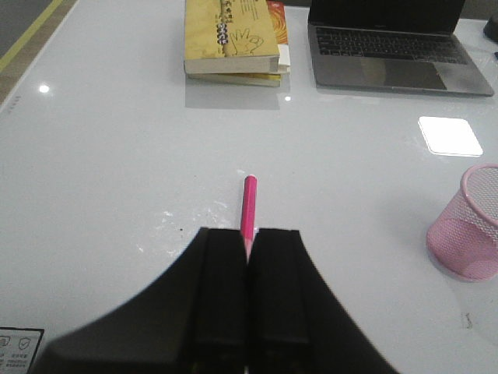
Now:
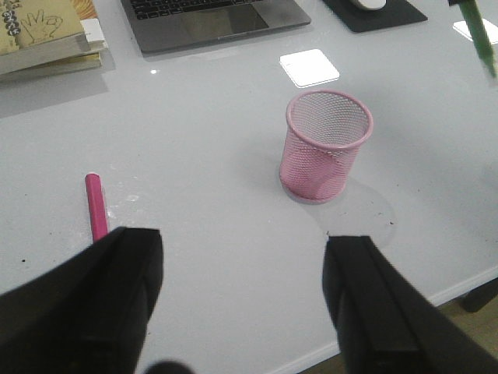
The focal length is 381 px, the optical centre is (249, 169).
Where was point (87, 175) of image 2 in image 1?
[248, 176]
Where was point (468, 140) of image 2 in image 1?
out of view
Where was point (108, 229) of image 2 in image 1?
[254, 226]
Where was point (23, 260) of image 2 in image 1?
[181, 229]
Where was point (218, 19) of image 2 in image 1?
[395, 70]
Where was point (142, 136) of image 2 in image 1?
[299, 157]
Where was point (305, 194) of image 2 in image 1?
[451, 265]
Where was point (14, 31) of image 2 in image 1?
[223, 41]
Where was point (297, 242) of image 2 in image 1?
[431, 310]
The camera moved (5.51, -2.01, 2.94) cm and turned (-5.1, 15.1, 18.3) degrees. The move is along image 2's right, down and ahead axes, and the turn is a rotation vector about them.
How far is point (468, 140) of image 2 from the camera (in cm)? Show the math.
In image 1: out of view, so can't triangulate
Depth by eye: about 52.1 cm
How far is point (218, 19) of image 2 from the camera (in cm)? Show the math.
In image 1: (395, 70)
Lens distortion: small
With the camera's turn undone = (395, 70) rotated by (5.1, -15.1, -18.3) degrees = (250, 15)
Disparity in x = 250 - 218 = 32 px
Pixels from centre = 250 - 249 = 1 px
Depth = (focal length * move right - pixels from centre * move ahead) / disparity = (381 * 5.51 - 1 * 2.94) / 32 = (2099.31 - 2.94) / 32 = 2096.37 / 32 = 65.5 cm
